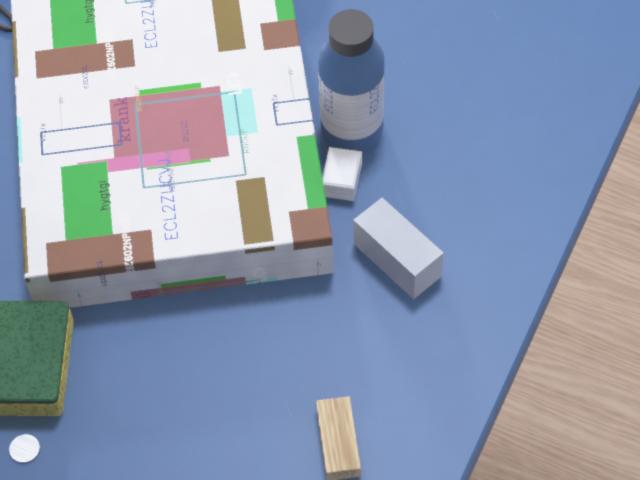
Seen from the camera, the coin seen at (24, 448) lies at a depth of 103.4 centimeters.
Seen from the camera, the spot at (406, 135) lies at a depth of 115.6 centimeters.
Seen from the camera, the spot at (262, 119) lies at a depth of 110.9 centimeters.
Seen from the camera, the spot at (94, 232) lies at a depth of 106.4 centimeters.
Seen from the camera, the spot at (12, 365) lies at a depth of 103.9 centimeters.
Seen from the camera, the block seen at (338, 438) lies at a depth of 102.0 centimeters.
